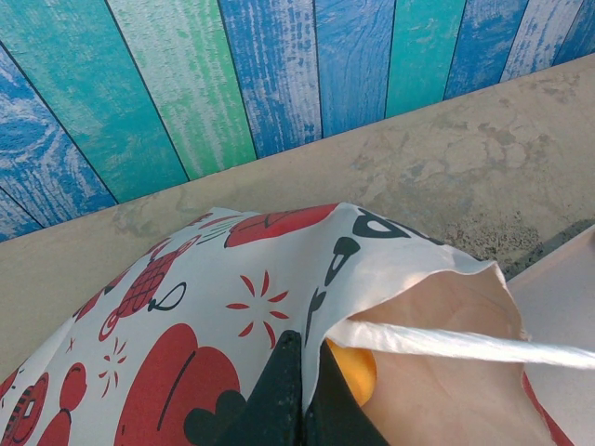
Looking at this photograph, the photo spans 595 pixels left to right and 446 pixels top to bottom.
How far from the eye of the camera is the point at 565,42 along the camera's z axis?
0.525 m

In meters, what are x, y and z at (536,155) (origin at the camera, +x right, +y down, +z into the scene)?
(0.285, -0.081, 0.430)

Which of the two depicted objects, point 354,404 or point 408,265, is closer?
point 354,404

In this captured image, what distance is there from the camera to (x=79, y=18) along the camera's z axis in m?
0.312

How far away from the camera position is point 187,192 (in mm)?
446

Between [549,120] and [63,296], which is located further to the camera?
[549,120]

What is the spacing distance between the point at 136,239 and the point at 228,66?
217mm

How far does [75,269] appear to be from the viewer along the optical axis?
0.394 m

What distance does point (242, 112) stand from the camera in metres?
0.434

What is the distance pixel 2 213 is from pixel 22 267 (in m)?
0.074

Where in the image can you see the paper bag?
[214, 307]

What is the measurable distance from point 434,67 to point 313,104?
17.3 centimetres

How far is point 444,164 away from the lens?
1.427 ft

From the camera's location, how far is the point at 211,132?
0.439 m

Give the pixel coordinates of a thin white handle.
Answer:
(446,342)

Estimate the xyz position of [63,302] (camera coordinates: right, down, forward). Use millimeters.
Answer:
(-244, 82, 372)

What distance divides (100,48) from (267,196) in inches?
8.63

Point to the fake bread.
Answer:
(355, 372)

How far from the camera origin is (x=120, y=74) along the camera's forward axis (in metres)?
0.357
